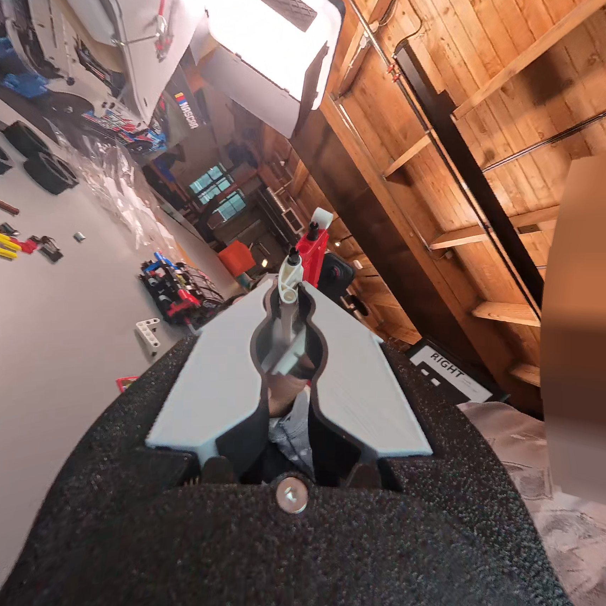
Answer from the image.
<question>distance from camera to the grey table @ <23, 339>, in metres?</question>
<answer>It's 0.162 m away.</answer>
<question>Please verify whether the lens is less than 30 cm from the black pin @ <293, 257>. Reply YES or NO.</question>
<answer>YES.</answer>
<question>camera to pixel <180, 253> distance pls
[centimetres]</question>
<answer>Somewhere near 63.7 cm.</answer>
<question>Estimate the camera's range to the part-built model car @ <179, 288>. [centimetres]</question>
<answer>The depth is 37.4 cm.</answer>
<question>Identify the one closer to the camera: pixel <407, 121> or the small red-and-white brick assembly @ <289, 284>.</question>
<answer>The small red-and-white brick assembly @ <289, 284> is closer.</answer>
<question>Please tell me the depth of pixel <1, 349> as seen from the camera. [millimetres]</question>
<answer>About 146 mm.</answer>
